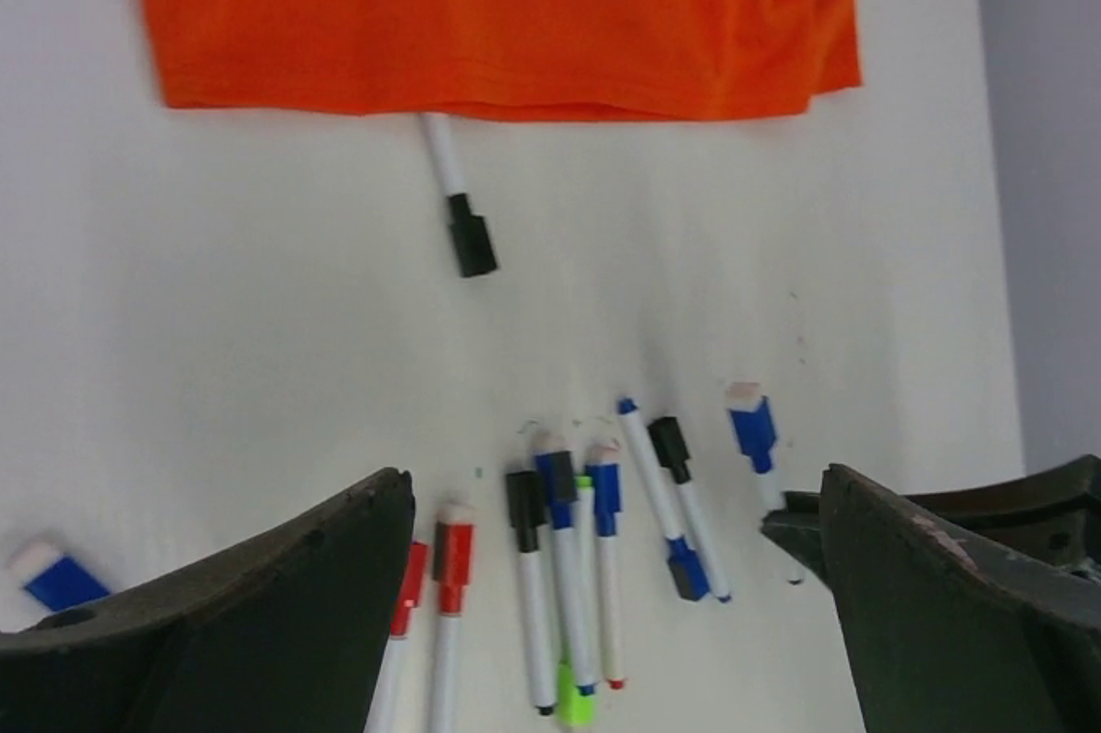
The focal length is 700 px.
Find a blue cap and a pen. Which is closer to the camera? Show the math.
Blue cap: pixel (751, 422), depth ≈ 26.5 cm
Pen: pixel (522, 482), depth ≈ 29.3 cm
Comparison: 26.5 < 29.3
Closer: blue cap
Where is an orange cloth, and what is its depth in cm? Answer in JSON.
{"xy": [584, 60], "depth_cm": 32.3}
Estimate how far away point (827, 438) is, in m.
0.442
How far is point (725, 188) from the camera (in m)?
0.396
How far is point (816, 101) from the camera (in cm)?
45.7
